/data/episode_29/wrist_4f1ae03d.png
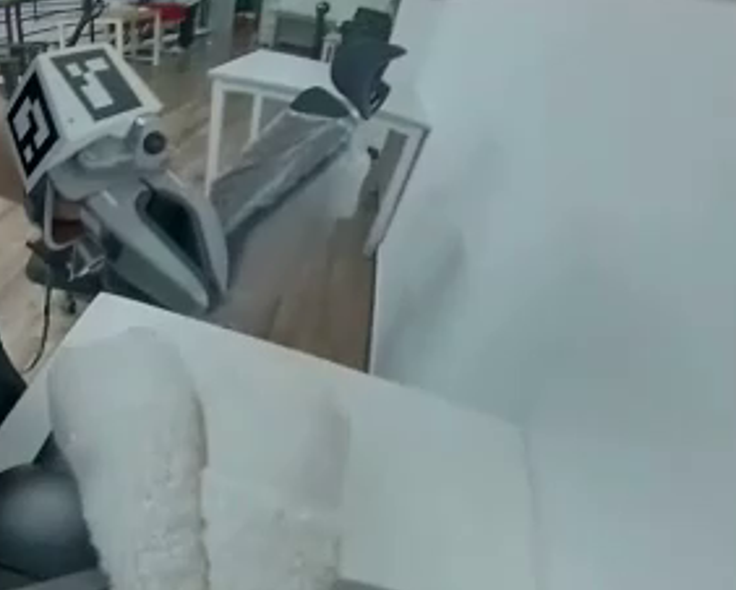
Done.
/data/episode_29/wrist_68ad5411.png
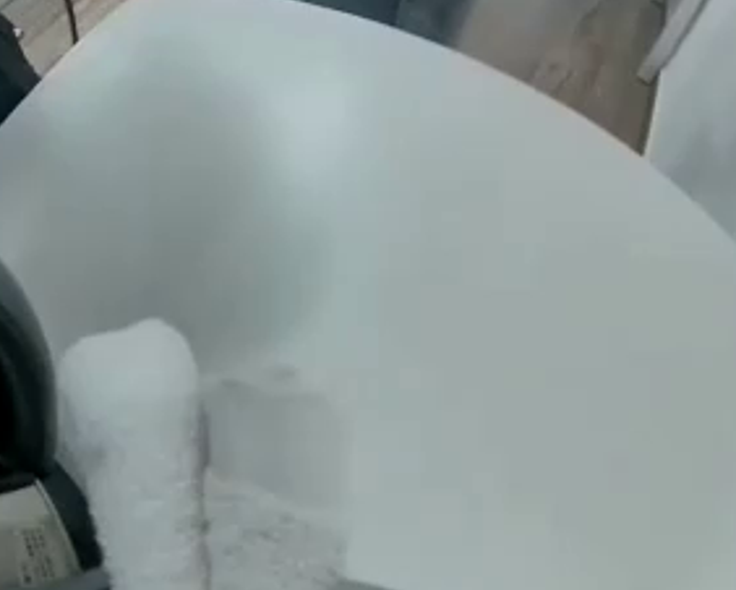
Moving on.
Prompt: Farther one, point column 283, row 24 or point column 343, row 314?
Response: Point column 283, row 24.

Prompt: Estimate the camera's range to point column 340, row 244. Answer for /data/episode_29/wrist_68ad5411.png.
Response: ~0.5 ft.

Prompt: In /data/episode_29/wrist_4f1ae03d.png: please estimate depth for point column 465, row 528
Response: ~1.3 ft.

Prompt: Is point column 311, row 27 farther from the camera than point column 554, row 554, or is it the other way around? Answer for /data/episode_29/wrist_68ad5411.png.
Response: Point column 311, row 27.

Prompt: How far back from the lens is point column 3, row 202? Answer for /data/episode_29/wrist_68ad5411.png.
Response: ~0.5 ft.

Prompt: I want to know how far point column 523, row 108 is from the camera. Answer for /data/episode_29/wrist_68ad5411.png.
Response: ~0.6 ft.

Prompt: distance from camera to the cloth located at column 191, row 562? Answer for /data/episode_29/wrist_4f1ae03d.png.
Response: ~0.2 ft.

